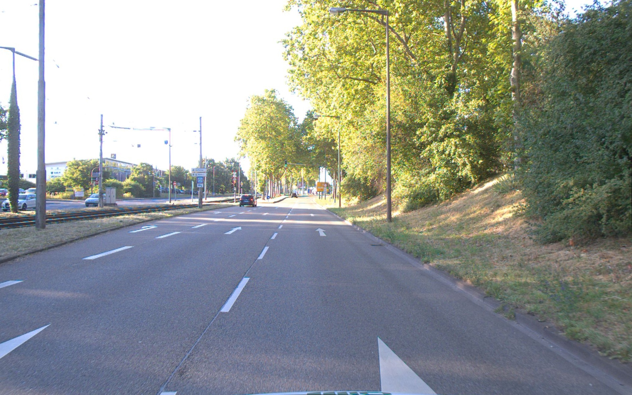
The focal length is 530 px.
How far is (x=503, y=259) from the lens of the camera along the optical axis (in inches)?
449

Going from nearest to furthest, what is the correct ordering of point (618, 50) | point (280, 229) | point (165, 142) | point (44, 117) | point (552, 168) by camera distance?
point (618, 50) < point (552, 168) < point (44, 117) < point (280, 229) < point (165, 142)

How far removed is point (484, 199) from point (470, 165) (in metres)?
5.85

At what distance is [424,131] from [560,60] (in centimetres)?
1652

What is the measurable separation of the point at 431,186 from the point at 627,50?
1642 cm

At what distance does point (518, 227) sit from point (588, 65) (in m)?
4.90

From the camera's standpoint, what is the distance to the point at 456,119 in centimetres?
2748

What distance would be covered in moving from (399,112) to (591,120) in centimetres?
1835

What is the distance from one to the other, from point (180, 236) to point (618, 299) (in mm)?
15620

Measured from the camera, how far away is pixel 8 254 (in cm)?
1251

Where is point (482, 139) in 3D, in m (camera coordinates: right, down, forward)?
(8.26, -2.68, 27.26)

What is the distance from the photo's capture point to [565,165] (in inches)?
436

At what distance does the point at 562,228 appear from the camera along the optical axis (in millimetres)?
10915

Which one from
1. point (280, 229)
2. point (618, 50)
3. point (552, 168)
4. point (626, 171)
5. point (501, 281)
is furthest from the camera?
point (280, 229)

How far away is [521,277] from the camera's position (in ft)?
29.3

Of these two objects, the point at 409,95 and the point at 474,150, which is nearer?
the point at 474,150

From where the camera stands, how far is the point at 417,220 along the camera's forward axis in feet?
76.4

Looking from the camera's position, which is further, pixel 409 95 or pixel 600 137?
pixel 409 95

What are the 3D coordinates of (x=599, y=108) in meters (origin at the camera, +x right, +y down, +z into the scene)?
(5.35, -1.57, 10.20)

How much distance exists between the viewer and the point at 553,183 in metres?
11.0

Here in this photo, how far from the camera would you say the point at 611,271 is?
878 centimetres

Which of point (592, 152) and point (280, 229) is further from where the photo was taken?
point (280, 229)

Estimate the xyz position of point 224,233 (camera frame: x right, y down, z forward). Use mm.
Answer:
(-3829, 1498, 21125)
